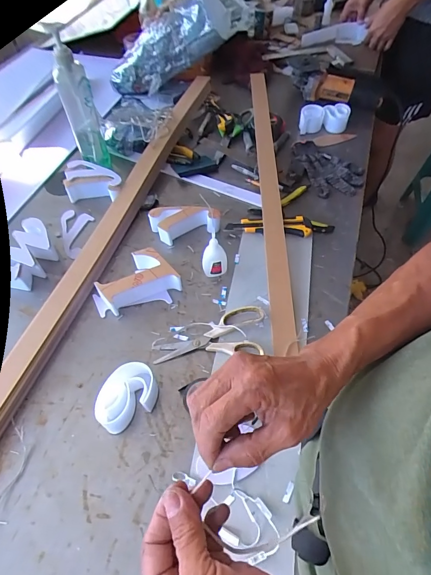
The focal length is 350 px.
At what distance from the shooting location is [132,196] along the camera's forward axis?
0.738m

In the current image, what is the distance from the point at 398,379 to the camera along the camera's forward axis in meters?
0.298

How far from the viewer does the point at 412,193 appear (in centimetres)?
186.5

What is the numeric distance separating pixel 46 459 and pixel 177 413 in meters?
0.183

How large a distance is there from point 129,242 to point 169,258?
9.2cm

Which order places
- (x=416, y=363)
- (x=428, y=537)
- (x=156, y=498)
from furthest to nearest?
(x=156, y=498)
(x=416, y=363)
(x=428, y=537)

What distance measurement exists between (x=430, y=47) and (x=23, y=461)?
147.7cm

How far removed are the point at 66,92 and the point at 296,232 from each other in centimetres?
52.8

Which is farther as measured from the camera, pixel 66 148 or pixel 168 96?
pixel 168 96

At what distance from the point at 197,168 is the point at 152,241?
231 mm

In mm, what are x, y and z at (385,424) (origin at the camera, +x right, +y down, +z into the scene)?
(134, 108, 274)

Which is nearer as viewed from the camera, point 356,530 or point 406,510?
point 406,510

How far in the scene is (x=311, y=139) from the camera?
88.5cm

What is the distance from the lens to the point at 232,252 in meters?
0.712

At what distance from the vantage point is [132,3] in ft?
6.274

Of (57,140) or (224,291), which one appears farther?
(57,140)

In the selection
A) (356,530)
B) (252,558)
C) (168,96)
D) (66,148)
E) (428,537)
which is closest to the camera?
(428,537)

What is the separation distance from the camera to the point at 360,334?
12.42 inches

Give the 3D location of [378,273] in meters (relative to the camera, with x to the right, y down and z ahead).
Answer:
(0.731, -0.064, 1.568)

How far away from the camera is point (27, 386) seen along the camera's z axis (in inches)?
20.71

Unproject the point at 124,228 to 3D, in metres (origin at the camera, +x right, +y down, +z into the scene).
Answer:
(-0.184, -0.120, 0.709)

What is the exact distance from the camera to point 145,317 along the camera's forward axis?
0.598m

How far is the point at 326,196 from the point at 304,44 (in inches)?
28.52
